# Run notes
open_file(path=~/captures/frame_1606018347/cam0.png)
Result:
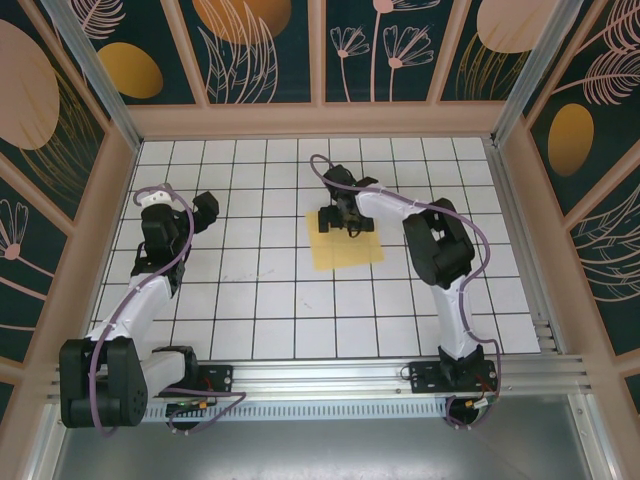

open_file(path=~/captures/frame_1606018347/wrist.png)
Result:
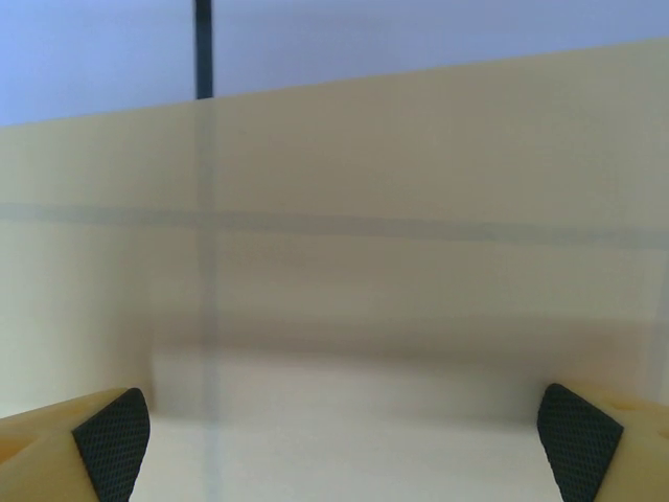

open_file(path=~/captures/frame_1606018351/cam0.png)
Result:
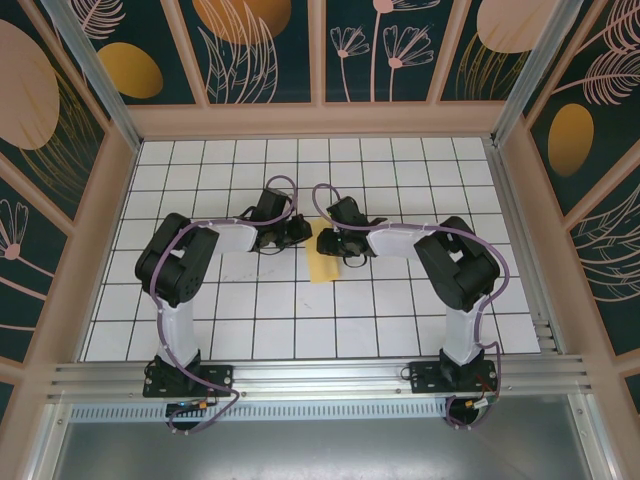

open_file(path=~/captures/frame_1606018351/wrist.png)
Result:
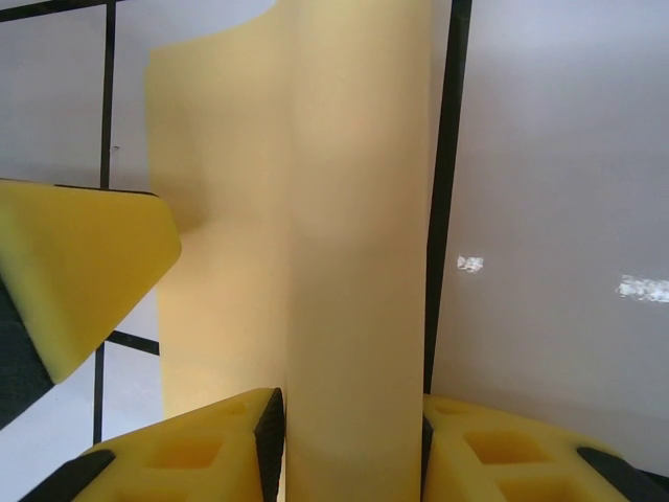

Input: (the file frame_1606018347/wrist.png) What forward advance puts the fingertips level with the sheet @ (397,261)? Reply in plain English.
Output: The forward offset of the sheet @ (397,261) from the gripper's fingertips along the gripper's axis is 1.3 cm.
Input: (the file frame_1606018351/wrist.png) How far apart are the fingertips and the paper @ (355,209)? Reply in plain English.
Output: The gap from the gripper tips to the paper @ (355,209) is around 5.0 cm.
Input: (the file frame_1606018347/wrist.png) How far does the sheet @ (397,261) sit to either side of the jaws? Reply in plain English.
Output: Seen from the wrist camera, the sheet @ (397,261) is offset from the fingertips by 1.2 cm right.
